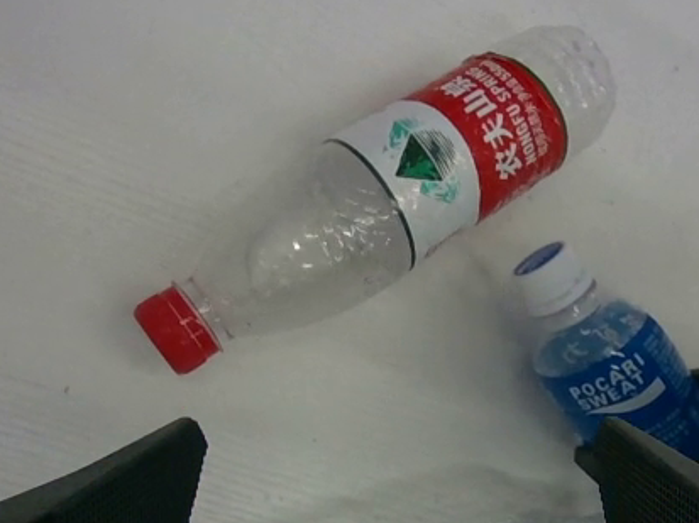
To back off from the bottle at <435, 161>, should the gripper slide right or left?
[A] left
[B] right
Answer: [A]
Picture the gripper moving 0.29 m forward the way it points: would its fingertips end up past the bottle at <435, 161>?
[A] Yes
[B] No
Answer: [A]
